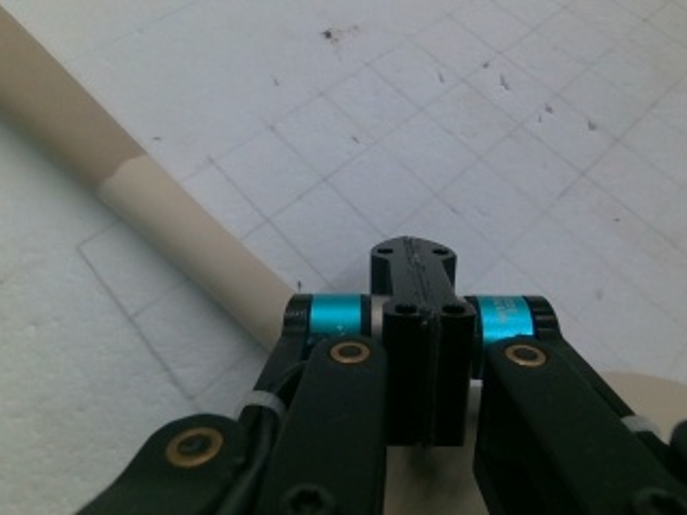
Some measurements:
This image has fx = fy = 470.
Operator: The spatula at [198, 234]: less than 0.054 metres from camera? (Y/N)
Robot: N
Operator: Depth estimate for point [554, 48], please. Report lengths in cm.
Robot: Approx. 15.6 centimetres
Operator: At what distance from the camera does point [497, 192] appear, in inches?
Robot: Approx. 5.1 inches
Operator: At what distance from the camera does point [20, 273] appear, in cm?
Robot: Approx. 11.1 centimetres
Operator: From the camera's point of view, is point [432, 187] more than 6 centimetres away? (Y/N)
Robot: Y
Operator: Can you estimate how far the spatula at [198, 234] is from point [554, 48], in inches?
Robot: Approx. 5.3 inches
